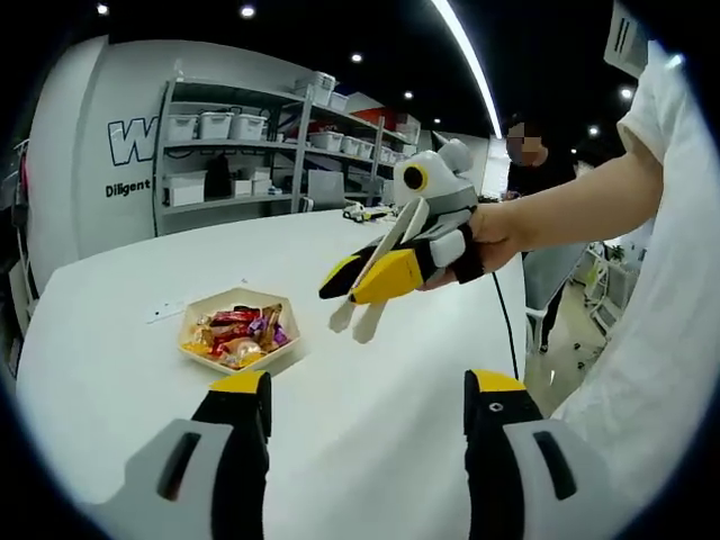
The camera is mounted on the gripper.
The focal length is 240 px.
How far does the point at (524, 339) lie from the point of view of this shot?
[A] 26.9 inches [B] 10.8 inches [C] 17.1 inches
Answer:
C
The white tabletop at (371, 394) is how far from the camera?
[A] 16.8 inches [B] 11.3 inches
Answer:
B
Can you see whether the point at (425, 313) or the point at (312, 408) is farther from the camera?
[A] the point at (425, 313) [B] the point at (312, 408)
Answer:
A
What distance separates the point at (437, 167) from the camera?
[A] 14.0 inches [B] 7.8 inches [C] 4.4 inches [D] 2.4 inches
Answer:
B
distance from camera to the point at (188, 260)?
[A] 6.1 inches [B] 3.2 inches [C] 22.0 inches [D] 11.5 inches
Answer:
C
